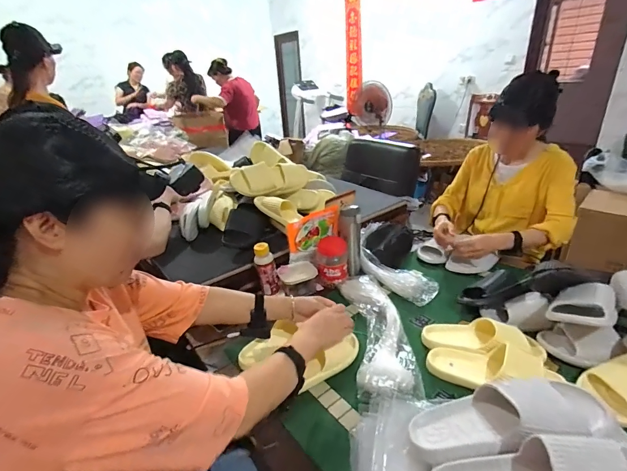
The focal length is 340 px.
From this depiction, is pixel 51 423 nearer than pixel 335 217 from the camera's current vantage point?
Yes

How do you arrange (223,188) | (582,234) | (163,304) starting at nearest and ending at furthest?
(163,304), (223,188), (582,234)

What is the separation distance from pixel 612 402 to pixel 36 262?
2.939 ft

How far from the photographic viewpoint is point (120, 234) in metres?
0.46

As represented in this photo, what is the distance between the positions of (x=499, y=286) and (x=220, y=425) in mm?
696

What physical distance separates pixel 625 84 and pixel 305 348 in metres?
2.21

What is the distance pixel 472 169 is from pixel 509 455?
0.99 meters

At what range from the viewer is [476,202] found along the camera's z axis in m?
1.20

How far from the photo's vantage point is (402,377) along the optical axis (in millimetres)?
643

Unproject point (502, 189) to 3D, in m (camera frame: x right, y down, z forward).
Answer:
(0.640, -0.156, 1.142)

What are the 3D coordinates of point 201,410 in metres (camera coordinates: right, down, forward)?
(-0.146, 0.227, 0.439)

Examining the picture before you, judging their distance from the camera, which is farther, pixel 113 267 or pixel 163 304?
pixel 163 304

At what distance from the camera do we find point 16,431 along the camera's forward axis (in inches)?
14.32

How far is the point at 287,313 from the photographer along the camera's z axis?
0.77 metres

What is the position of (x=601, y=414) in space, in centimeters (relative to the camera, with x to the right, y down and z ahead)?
(40.5, 25.2, 47.6)

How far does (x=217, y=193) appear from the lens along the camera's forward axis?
1267mm

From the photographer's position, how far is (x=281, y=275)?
98.6 centimetres

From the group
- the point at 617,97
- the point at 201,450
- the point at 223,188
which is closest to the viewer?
the point at 201,450

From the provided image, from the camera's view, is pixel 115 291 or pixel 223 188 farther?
pixel 223 188

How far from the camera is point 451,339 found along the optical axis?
753mm

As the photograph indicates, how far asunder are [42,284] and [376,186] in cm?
148.5

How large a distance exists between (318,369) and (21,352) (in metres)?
0.49

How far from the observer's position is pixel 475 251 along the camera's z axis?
40.05 inches
